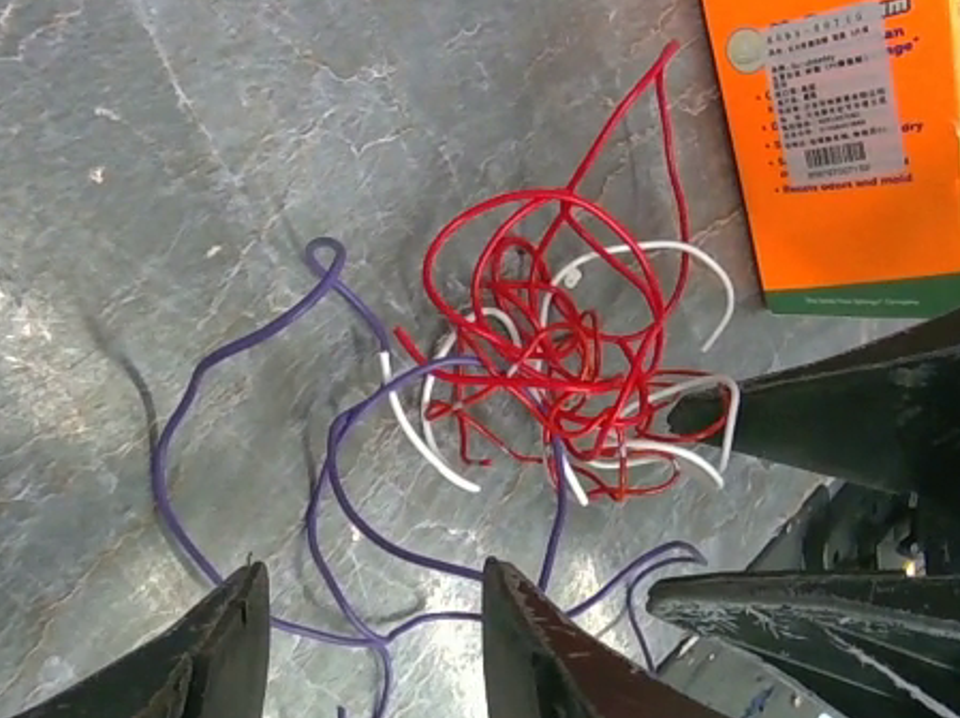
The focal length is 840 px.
The distance from the fingertips to the yellow sponge box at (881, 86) is 206 mm.
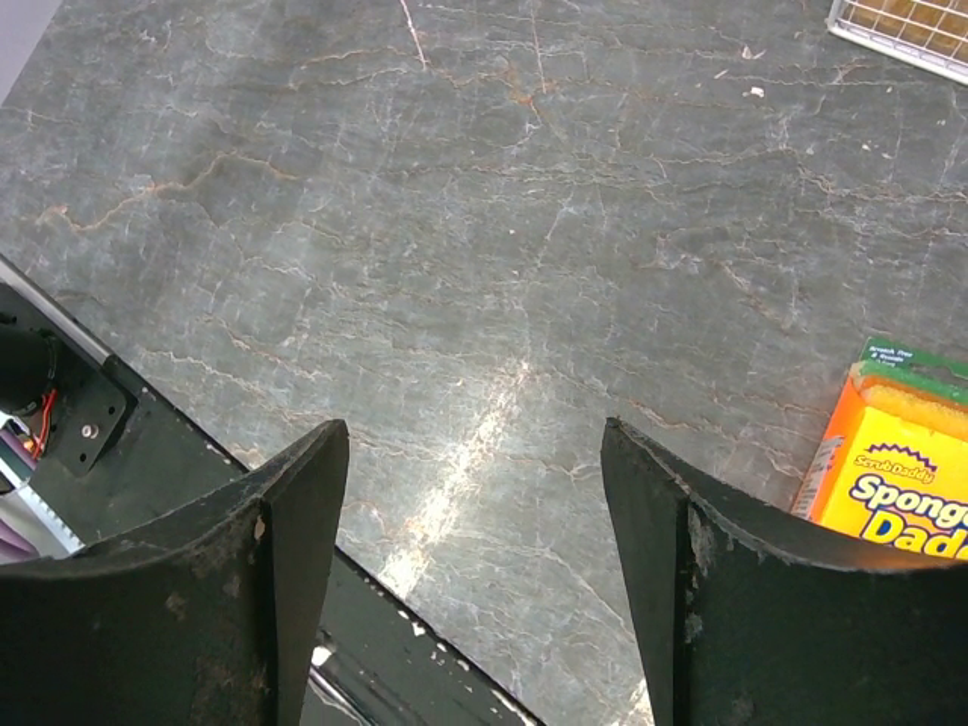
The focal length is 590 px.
The distance from the fingertips to the orange sponge packet is 169 mm.
